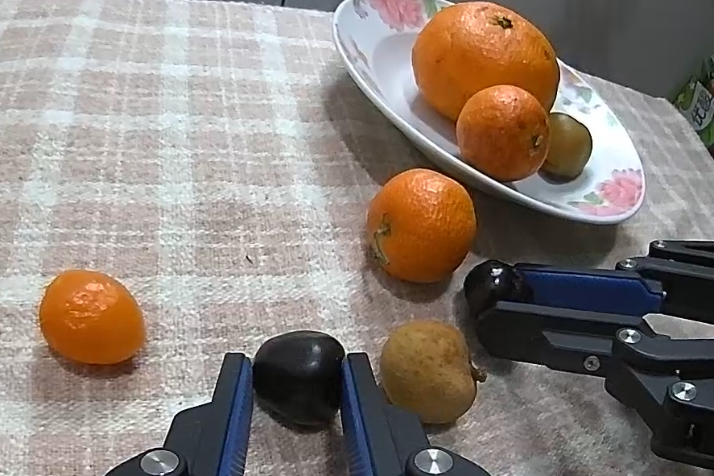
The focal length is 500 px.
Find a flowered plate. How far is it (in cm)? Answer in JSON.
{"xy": [375, 26], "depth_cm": 23.8}
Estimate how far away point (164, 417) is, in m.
0.119
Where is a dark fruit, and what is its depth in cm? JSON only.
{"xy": [299, 365], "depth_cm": 11.6}
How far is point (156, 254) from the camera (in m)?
0.150
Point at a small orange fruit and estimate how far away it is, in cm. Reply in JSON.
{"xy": [419, 216], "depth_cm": 14.8}
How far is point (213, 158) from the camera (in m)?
0.181
